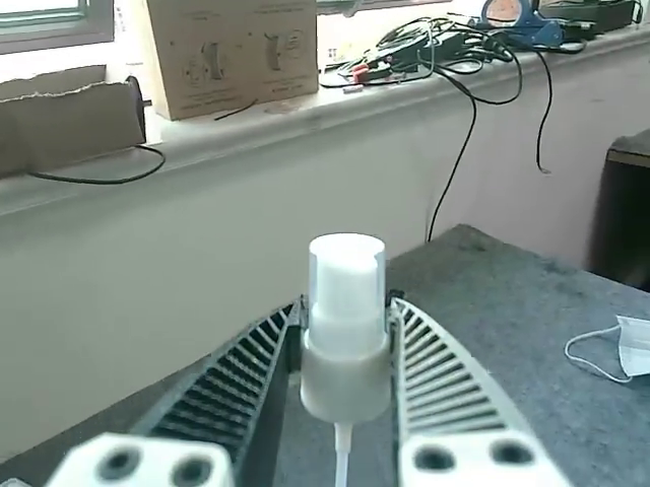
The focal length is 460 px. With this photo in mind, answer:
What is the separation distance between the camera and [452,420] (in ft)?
0.28

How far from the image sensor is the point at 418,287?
2.095 feet

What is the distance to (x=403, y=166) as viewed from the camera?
2.140 ft

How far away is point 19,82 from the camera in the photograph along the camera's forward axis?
16.05 inches

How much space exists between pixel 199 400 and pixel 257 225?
0.44m

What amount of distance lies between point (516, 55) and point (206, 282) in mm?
572

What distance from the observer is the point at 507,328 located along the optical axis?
1.803 feet

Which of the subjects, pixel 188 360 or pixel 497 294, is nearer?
pixel 188 360

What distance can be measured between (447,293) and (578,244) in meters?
0.70

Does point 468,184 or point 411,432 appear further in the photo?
point 468,184

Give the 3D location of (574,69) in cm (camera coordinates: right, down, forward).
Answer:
(45.8, -31.8, 84.5)

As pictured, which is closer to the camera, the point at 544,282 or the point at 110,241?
the point at 110,241

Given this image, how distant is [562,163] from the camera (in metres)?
0.95

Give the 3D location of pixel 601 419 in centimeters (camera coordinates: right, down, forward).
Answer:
(25.7, 16.5, 42.7)

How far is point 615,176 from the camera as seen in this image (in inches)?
44.18

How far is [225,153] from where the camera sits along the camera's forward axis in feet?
1.49

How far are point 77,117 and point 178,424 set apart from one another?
0.32m

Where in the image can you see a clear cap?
(347, 294)
